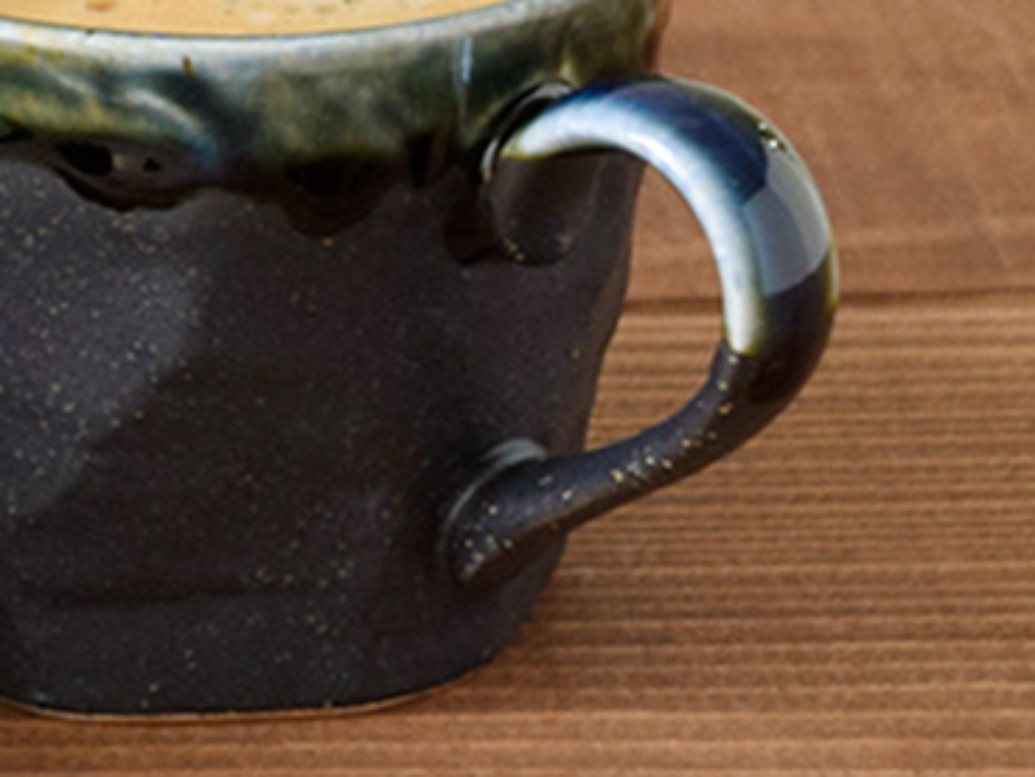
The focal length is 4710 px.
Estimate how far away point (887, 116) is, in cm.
61.8
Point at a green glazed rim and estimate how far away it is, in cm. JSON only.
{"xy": [164, 68], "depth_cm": 41.9}
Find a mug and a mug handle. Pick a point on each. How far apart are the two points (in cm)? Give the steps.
Mug: pixel (222, 231), depth ≈ 42.9 cm
Mug handle: pixel (750, 273), depth ≈ 42.1 cm
Gap across the image ≈ 4.7 cm
Depth gap = 42.9 - 42.1 = 0.8 cm
Distance = √(gap across the image² + depth gap²) = √(4.7² + 0.8²) = 4.8 cm
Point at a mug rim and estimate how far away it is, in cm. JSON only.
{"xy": [136, 40], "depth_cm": 41.9}
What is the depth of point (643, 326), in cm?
54.3
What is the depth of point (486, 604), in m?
0.467
